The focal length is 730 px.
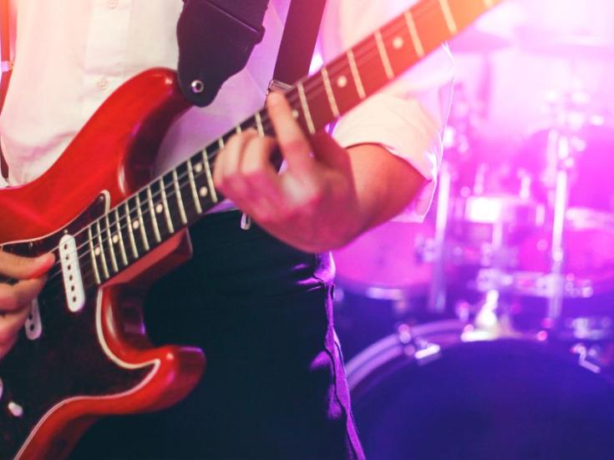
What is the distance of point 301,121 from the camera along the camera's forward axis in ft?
2.52

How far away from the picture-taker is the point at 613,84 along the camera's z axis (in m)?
4.37

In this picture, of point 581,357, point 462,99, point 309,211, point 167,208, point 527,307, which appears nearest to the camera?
point 309,211

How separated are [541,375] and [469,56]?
305 centimetres

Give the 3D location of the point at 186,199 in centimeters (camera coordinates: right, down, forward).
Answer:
(-14, -3, 84)

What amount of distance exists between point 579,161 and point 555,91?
39 centimetres

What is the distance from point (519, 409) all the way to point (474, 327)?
0.33 m

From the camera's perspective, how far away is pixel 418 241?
3.79 metres

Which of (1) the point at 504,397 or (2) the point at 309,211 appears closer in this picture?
(2) the point at 309,211

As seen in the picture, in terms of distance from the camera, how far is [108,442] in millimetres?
995

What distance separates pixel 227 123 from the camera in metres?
1.04

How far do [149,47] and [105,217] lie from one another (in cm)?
28

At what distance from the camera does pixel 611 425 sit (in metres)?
2.05

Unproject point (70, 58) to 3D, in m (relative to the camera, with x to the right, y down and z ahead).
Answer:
(-0.35, -0.26, 1.09)

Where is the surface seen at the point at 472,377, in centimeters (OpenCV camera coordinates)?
(49, 44, 215)

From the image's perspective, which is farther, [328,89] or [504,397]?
[504,397]

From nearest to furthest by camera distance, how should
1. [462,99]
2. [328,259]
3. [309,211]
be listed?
[309,211], [328,259], [462,99]

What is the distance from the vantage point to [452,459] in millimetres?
2105

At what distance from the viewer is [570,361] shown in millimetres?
2044

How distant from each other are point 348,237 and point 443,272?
2.82 m

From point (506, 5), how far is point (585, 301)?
80.9 inches

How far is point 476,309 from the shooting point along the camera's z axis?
3.16 meters

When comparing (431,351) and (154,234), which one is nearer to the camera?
(154,234)
